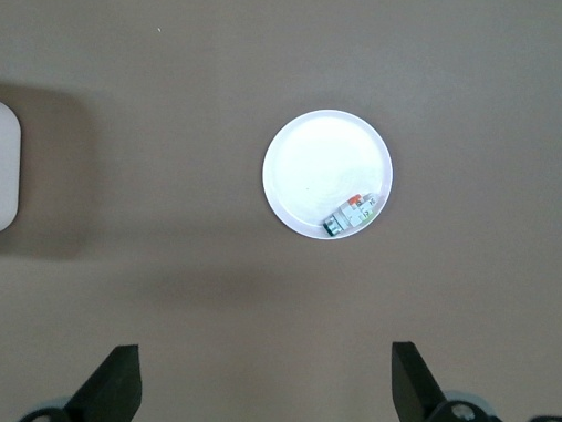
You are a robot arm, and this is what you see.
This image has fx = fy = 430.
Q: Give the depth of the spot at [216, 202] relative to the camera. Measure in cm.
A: Roughly 63.7 cm from the viewpoint.
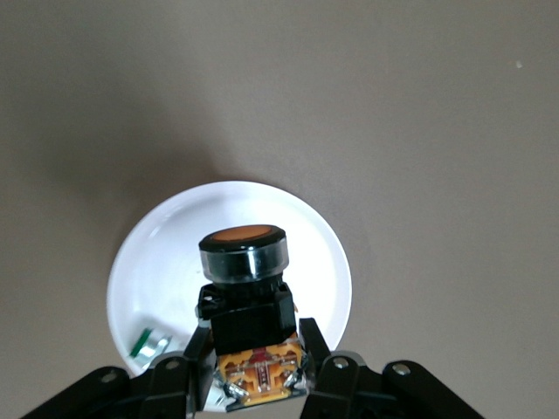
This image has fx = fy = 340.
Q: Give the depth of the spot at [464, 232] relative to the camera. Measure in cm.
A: Roughly 30.1 cm from the viewpoint.
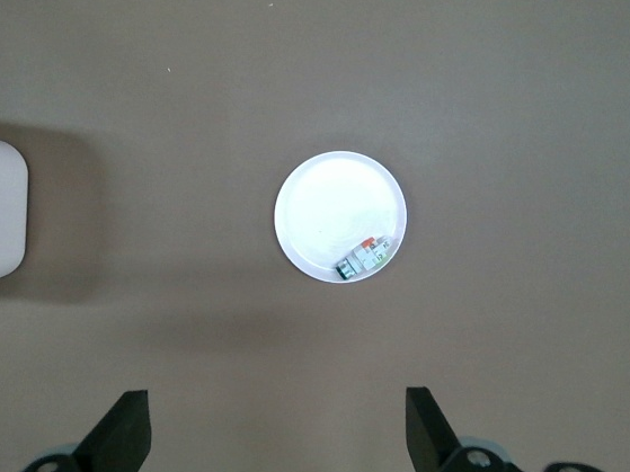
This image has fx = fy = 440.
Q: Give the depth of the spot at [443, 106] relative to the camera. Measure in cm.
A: Roughly 60.9 cm from the viewpoint.
